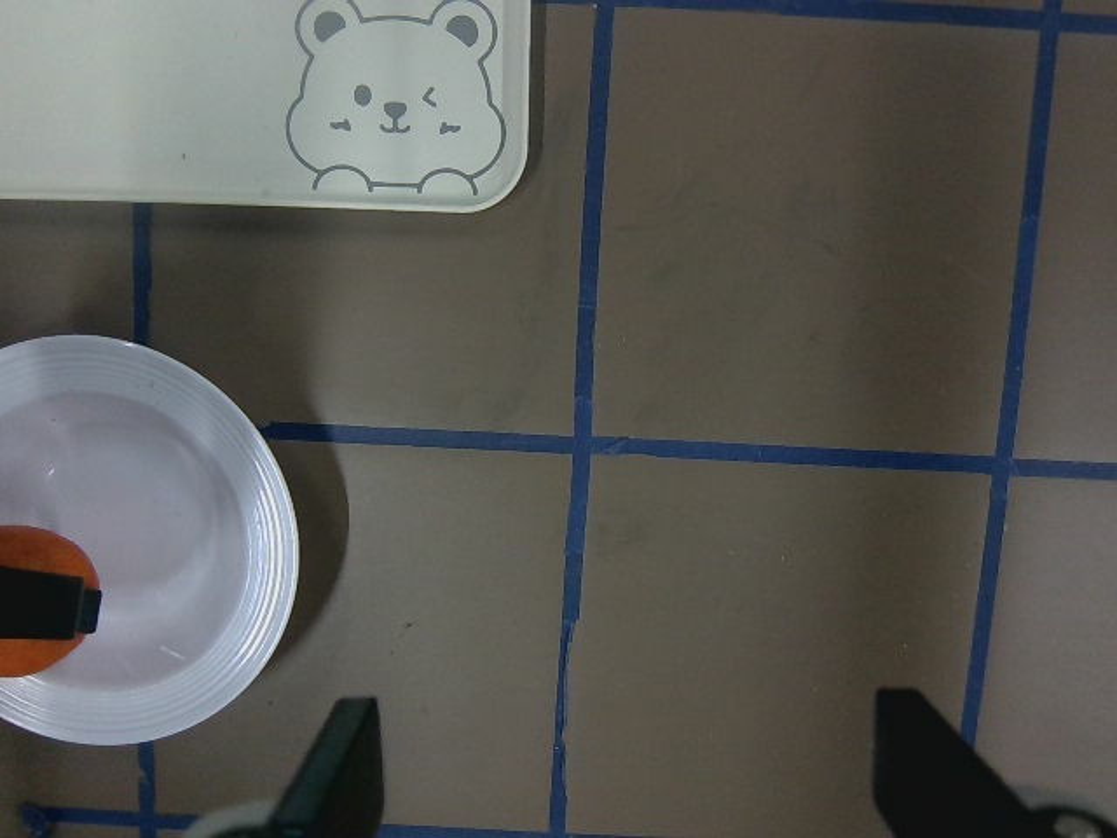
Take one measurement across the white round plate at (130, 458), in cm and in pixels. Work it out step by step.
Real span ≈ 21.5 cm
Edges: (149, 350), (149, 739)
Span in the image = 739 - 350 = 389 px
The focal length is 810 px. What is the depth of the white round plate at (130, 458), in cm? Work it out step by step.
Depth = focal length * real span / span in the image = 810 * 21.5 / 389 = 44.8 cm
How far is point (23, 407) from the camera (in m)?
0.42
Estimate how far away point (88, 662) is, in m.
0.45
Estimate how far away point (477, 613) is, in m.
0.46
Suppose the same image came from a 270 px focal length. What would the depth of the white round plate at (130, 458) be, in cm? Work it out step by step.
Depth = focal length * real span / span in the image = 270 * 21.5 / 389 = 14.9 cm
